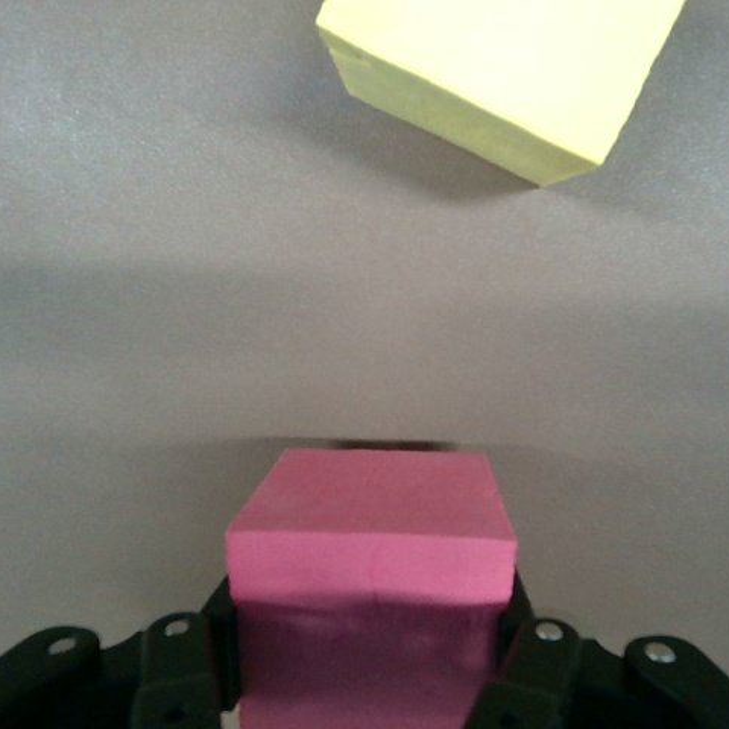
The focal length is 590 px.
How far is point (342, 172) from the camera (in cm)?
17.5
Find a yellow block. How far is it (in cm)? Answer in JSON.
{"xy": [526, 82], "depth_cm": 11.5}
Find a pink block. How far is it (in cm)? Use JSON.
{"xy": [371, 558], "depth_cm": 12.1}
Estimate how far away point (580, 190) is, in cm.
17.6
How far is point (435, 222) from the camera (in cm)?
17.8
